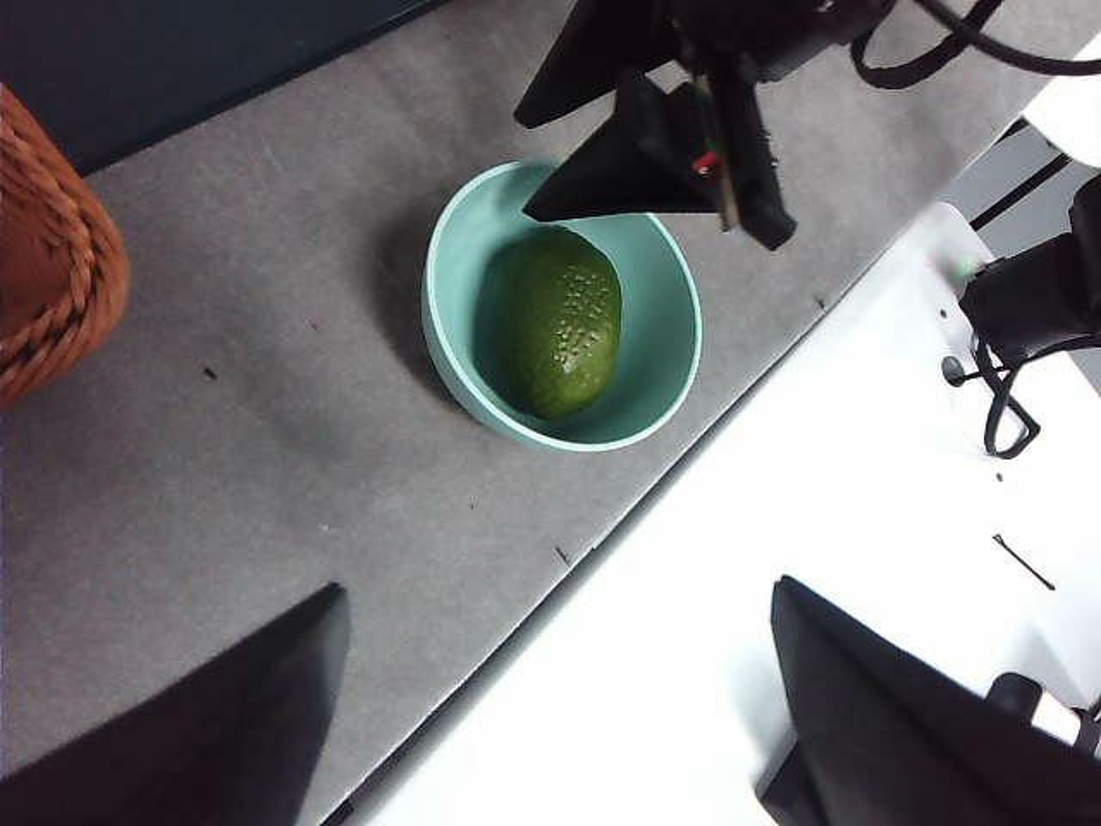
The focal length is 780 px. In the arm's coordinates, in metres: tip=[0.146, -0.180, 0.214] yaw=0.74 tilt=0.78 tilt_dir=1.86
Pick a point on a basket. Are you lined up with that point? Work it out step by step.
Basket: at (62, 257)
Going straight down, the gripper lands at: (359, 650)
Error right in the image ~ -0.105 m
Error up in the image ~ 0.106 m
Image right, in the arm's axes = (cos(yaw), sin(yaw)) = (cos(0.74), sin(0.74)) = (0.738, 0.674)
Image up, in the arm's axes = (-sin(yaw), cos(yaw)) = (-0.674, 0.738)
Move = error right * image right + error up * image up = -0.105 * (0.738, 0.674) + 0.106 * (-0.674, 0.738) = (-0.149, 0.007) m
Goal = tip + move = (0.146, -0.180) + (-0.149, 0.007) = (-0.003, -0.173) m
Distance to move = sqrt((-0.149)**2 + 0.007**2) = 0.149 m
Lined up (within 0.02 m)? 0.149 >= 0.02, so no
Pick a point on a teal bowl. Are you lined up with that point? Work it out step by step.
Teal bowl: at (484, 219)
Going straight down, the gripper lands at: (359, 650)
Error right in the image ~ 0.030 m
Error up in the image ~ 0.171 m
Image right, in the arm's axes = (cos(yaw), sin(yaw)) = (cos(0.74), sin(0.74)) = (0.738, 0.674)
Image up, in the arm's axes = (-sin(yaw), cos(yaw)) = (-0.674, 0.738)
Move = error right * image right + error up * image up = 0.030 * (0.738, 0.674) + 0.171 * (-0.674, 0.738) = (-0.093, 0.146) m
Goal = tip + move = (0.146, -0.180) + (-0.093, 0.146) = (0.053, -0.034) m
Distance to move = sqrt((-0.093)**2 + 0.146**2) = 0.173 m
Lined up (within 0.02 m)? 0.173 >= 0.02, so no
